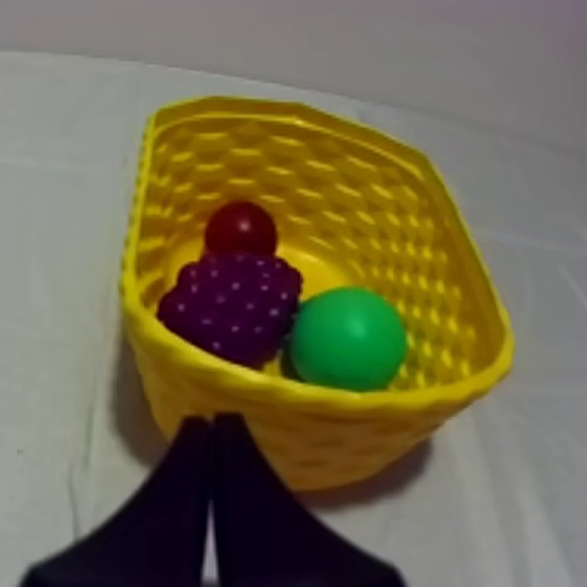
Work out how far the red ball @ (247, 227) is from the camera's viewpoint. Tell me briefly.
38.5 centimeters, roughly.

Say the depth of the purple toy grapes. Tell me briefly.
Roughly 32.1 centimeters from the viewpoint.

